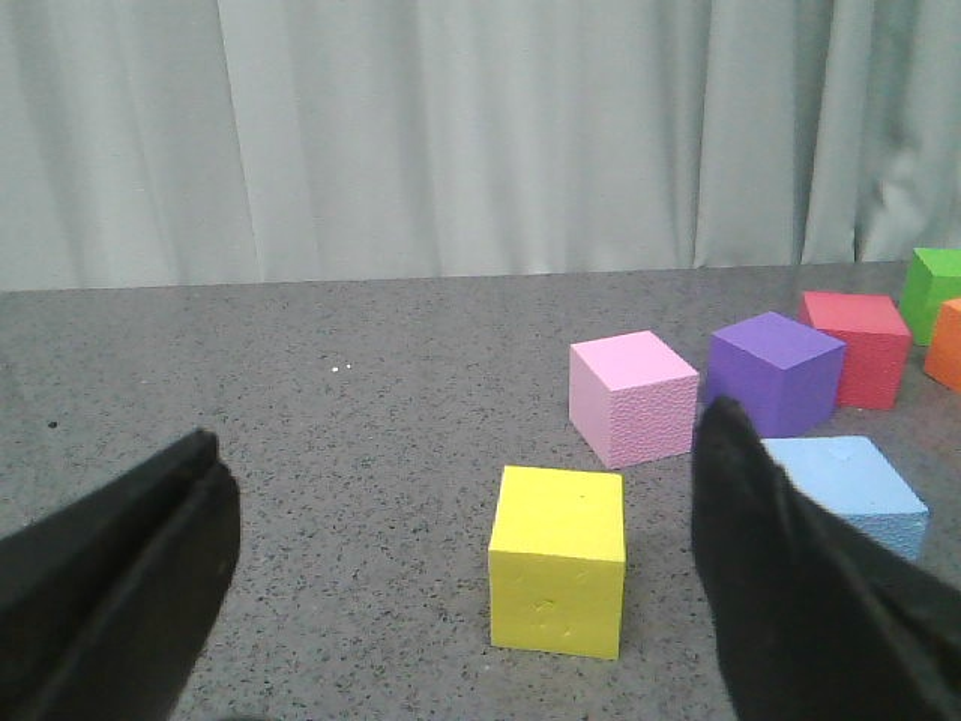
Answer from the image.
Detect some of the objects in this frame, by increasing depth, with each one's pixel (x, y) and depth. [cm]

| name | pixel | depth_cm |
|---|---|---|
| yellow block | [557, 546] | 32.7 |
| light blue block | [849, 476] | 36.8 |
| pink block | [632, 397] | 45.0 |
| purple block | [786, 373] | 46.1 |
| red block | [877, 338] | 49.7 |
| green block | [934, 274] | 57.6 |
| white curtain | [143, 141] | 70.0 |

